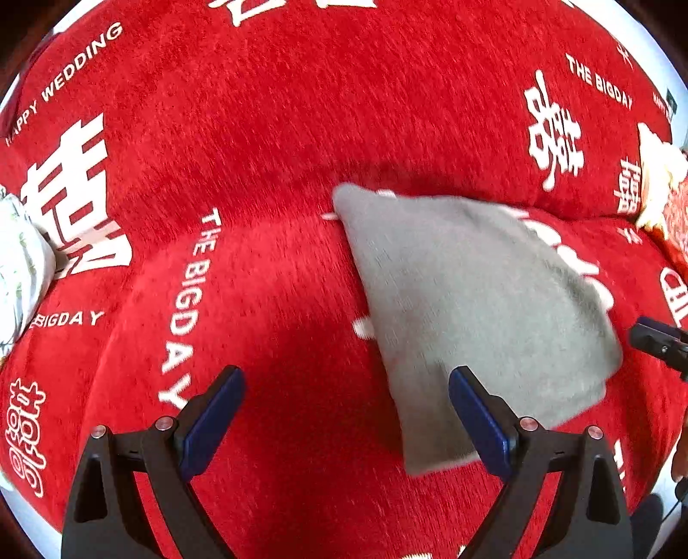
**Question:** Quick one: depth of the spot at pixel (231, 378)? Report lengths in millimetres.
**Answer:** 101 mm

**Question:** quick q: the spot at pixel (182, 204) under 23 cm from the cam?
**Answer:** no

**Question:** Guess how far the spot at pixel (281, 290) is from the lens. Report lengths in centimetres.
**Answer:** 25.2 cm

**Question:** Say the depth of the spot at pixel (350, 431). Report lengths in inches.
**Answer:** 6.2 in

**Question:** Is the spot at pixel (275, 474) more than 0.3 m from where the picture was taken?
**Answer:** no

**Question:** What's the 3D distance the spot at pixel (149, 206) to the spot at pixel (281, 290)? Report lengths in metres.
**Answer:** 0.270 m

